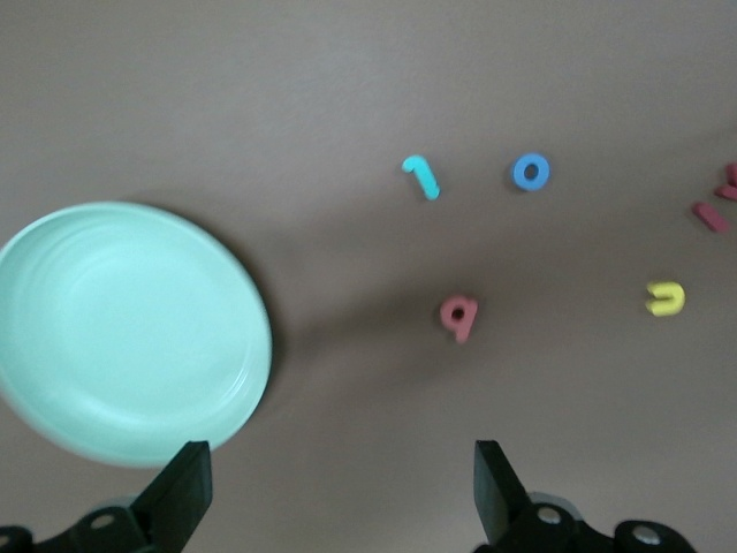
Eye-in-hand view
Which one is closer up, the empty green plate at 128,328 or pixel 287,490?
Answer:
empty green plate at 128,328
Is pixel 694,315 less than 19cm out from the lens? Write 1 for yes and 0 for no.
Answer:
0
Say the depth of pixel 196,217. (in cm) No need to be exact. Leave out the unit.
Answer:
31
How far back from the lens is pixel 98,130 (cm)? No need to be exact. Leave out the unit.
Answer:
30
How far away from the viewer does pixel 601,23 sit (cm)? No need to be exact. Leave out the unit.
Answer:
29
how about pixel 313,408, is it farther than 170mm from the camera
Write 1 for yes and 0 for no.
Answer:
1
